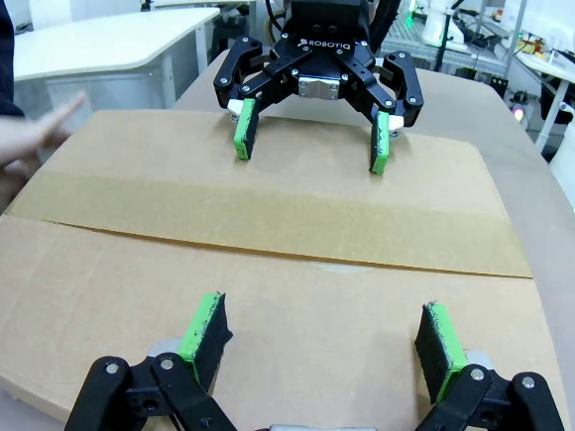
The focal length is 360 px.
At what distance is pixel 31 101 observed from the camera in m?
0.982

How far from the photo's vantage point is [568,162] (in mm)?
503

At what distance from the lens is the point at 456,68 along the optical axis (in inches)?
55.67

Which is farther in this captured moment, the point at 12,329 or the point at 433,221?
the point at 433,221

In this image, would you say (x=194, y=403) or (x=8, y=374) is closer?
(x=194, y=403)

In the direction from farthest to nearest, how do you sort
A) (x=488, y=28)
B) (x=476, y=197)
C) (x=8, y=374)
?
(x=488, y=28) > (x=476, y=197) > (x=8, y=374)

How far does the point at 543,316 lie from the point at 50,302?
0.816 feet

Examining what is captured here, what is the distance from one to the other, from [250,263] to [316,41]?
0.180 m

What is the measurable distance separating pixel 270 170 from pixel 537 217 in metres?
0.345

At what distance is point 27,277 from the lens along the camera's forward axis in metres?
0.156

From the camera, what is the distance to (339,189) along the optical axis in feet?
0.727

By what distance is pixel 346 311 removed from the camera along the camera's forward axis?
155mm

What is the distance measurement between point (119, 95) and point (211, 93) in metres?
0.579

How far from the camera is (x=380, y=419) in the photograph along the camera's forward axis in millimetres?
117

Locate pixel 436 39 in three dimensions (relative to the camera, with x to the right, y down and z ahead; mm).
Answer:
(648, -776, 1352)

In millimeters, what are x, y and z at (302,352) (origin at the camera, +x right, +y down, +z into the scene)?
(6, 56, 140)

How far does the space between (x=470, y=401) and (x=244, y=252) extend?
0.425 feet

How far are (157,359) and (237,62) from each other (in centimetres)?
21.6

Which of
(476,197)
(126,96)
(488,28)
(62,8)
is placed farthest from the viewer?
(488,28)

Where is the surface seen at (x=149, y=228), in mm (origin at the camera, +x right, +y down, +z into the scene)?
(-77, 7, 191)

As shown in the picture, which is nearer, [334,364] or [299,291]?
[334,364]

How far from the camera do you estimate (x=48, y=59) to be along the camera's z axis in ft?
2.688

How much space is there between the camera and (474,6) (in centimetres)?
197.1
